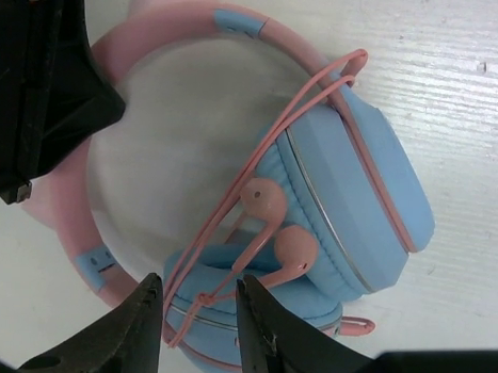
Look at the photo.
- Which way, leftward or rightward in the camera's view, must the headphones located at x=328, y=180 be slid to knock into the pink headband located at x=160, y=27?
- Leftward
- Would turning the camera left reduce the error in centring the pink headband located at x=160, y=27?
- Yes
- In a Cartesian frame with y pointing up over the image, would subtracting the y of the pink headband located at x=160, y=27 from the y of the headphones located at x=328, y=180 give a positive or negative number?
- Negative
